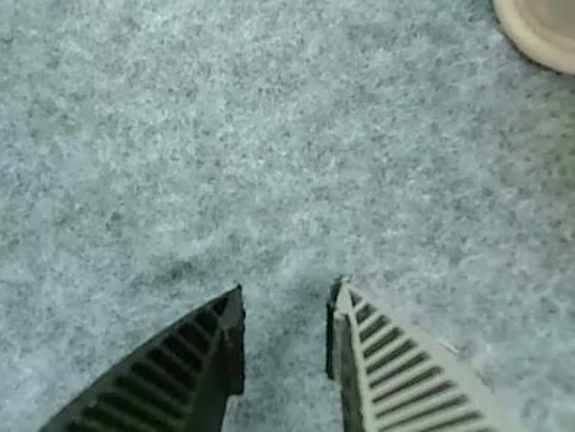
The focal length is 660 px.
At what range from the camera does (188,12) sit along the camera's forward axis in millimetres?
135

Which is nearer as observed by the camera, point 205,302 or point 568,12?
point 568,12

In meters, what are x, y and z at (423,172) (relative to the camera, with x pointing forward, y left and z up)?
(0.125, -0.026, 0.008)

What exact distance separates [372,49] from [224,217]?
4.4 cm

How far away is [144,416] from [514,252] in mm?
71

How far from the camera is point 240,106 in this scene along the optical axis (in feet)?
0.434

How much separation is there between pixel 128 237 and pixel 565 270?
0.275 ft

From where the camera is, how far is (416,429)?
0.267ft

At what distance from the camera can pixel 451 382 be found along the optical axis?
89 millimetres

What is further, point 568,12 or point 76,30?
point 76,30

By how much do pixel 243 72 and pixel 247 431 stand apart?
0.231 feet

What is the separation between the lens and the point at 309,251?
0.418ft

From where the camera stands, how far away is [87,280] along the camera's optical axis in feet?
0.442

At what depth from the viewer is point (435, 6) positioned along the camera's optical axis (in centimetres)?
12.7

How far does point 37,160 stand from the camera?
0.456ft

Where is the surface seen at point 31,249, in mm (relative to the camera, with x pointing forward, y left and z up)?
(138, 53, -7)

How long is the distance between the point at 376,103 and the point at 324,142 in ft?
0.041

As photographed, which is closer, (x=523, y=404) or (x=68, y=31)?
(x=523, y=404)

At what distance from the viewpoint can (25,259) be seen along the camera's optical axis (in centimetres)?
13.8

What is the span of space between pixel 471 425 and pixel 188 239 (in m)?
0.069

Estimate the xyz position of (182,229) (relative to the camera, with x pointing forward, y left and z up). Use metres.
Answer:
(0.132, 0.021, -0.003)
